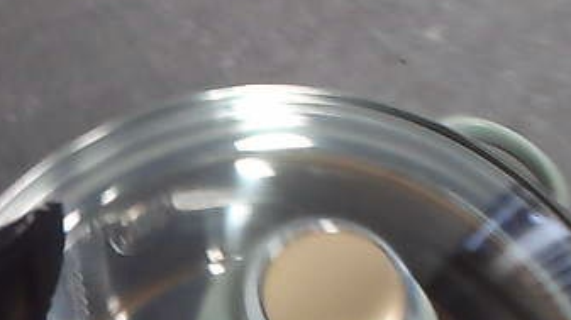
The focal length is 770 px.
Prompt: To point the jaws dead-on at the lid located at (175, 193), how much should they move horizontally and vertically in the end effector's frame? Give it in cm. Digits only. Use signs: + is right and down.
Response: -5.9, 8.1

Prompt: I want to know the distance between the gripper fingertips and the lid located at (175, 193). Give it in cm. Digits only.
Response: 18.2

